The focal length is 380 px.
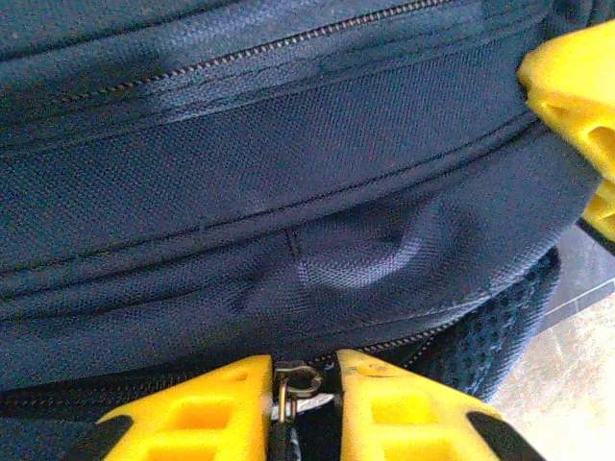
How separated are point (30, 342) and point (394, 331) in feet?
0.283

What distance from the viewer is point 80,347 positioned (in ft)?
0.268

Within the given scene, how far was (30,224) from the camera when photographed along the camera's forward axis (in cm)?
7.8

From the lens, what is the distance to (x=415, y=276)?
0.337 feet

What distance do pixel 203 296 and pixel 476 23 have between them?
9.9 centimetres

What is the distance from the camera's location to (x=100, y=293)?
0.272 ft

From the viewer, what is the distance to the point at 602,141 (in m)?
0.099

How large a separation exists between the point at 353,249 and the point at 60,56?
0.075m

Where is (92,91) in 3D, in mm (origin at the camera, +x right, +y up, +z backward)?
(-44, 29, -79)

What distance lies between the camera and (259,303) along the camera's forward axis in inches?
3.52

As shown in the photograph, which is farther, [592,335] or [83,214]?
[592,335]

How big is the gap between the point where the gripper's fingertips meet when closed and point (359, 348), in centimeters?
1.7

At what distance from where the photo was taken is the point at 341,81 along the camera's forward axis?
0.091 m

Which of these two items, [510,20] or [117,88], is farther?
[510,20]

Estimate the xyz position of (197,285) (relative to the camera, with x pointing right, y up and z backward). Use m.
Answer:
(-0.025, -0.013, -0.088)

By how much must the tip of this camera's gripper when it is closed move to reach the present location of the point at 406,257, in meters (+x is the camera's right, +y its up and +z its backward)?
(0.026, 0.028, -0.006)

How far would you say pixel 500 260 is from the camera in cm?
10.5

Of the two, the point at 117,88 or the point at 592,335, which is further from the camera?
the point at 592,335

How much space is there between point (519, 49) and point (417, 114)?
0.135 feet

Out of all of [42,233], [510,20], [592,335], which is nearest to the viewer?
[42,233]

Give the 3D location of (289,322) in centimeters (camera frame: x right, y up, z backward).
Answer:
(-0.3, -2.2, -9.2)

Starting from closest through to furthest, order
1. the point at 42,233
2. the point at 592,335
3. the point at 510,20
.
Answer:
the point at 42,233 → the point at 510,20 → the point at 592,335

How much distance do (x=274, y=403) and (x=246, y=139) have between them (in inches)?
2.42

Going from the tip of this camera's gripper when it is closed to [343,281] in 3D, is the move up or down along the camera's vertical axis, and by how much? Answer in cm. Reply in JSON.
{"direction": "up", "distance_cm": 2.2}

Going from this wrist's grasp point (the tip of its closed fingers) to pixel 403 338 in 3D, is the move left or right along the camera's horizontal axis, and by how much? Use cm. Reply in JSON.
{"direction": "right", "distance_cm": 2.7}

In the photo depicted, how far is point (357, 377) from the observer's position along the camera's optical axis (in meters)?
0.076

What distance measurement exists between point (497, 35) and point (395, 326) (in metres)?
0.084
